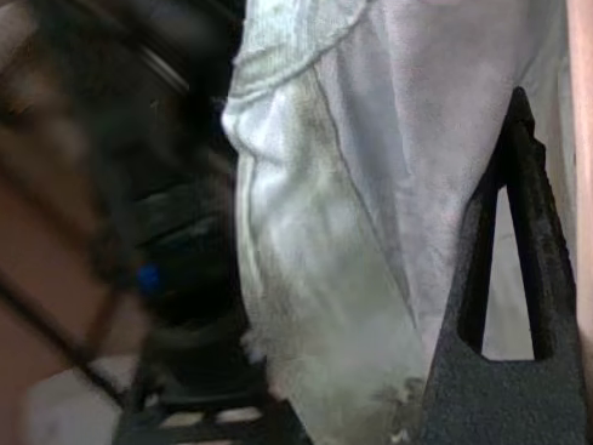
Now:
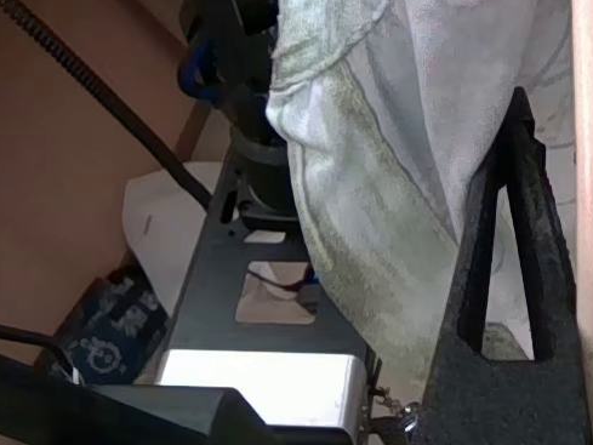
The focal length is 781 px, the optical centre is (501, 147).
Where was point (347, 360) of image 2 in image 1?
out of view
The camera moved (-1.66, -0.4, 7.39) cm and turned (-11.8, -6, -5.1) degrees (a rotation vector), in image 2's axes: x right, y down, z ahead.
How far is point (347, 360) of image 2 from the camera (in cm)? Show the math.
In image 1: out of view, so can't triangulate
Depth by eye ≈ 54.1 cm
